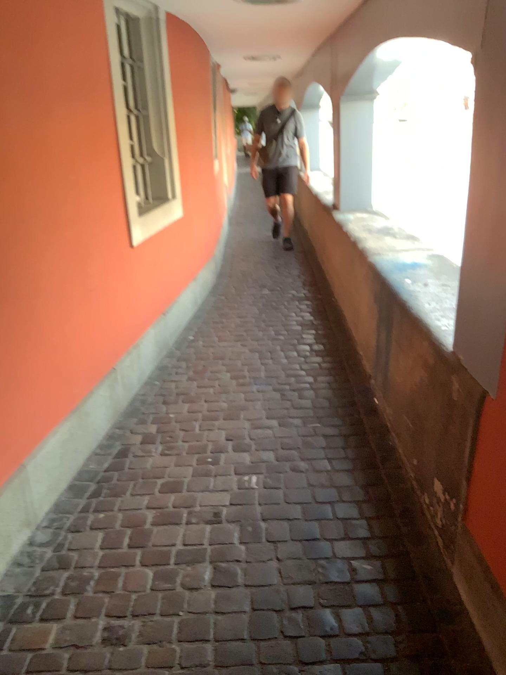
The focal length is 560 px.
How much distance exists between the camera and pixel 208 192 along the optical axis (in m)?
4.73

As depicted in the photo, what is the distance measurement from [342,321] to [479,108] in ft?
8.18

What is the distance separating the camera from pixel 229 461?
7.85 feet

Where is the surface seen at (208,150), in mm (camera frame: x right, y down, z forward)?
(-383, -1546, 4703)

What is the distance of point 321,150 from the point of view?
4.77m

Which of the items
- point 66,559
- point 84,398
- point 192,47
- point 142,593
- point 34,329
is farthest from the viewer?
point 192,47

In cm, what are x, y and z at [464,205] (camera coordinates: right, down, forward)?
(60, -37, 160)

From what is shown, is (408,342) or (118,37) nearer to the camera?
(408,342)

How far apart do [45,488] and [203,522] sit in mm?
613

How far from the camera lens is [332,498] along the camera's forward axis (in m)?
2.13

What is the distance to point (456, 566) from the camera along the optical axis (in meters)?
1.67

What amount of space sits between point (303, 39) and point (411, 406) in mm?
3383

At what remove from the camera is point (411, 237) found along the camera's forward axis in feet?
11.3

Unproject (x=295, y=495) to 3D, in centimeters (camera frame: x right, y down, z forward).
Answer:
(16, 61, 215)

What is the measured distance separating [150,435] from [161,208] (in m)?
1.55

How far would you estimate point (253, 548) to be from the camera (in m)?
1.90

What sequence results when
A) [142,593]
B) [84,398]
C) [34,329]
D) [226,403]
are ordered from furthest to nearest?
1. [226,403]
2. [84,398]
3. [34,329]
4. [142,593]

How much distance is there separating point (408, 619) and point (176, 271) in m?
2.76

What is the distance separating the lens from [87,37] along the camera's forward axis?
7.84ft

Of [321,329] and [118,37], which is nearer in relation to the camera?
[118,37]

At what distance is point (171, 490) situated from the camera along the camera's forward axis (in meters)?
2.22

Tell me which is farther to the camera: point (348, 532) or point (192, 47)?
point (192, 47)

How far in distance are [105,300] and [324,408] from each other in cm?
118
